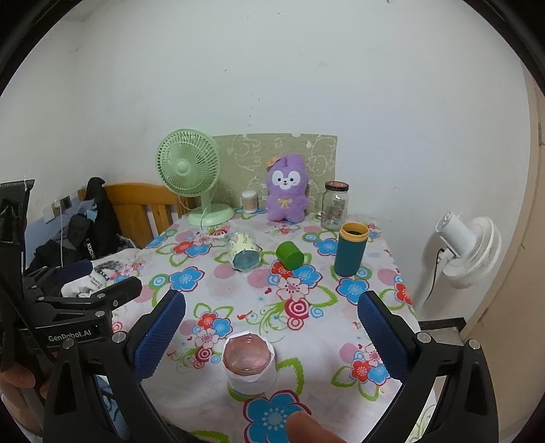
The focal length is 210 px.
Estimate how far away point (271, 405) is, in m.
0.204
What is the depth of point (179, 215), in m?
0.837
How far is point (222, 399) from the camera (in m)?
0.210
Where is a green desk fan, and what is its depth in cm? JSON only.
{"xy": [188, 163], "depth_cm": 54.5}
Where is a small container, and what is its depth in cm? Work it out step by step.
Pixel: (336, 196)
Endpoints: (332, 230), (336, 181)
Apparent size = √((336 − 332)² + (230 − 181)²) = 49 px
Physical size ≈ 14.7 cm
Distance = focal length × physical size ÷ apparent size = 210 × 14.7 ÷ 49 = 63.0 cm
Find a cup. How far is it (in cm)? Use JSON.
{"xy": [353, 234], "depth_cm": 38.5}
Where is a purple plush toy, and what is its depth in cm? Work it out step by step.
Pixel: (286, 179)
Endpoints: (287, 155), (287, 220)
Apparent size = 220 − 155 = 65 px
Physical size ≈ 22.0 cm
Distance = focal length × physical size ÷ apparent size = 210 × 22.0 ÷ 65 = 71.1 cm
